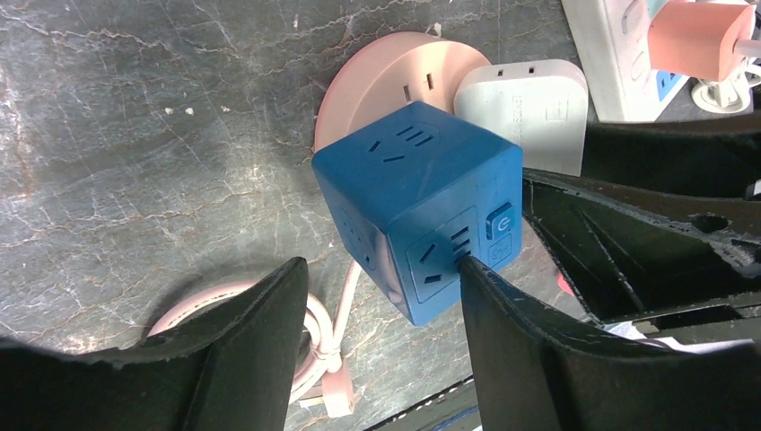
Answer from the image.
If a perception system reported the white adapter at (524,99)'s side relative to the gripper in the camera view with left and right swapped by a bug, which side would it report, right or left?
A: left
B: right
A
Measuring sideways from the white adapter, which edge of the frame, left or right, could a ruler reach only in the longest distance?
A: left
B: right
A
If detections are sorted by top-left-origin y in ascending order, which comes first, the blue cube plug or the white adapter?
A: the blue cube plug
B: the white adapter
B
